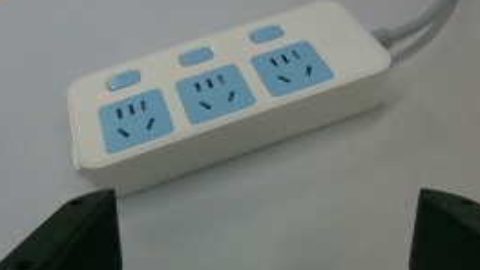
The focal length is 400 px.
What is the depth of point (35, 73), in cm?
27.6
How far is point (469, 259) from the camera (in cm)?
7.7
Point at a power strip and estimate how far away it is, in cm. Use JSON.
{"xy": [205, 101], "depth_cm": 19.9}
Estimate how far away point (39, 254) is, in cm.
7.1
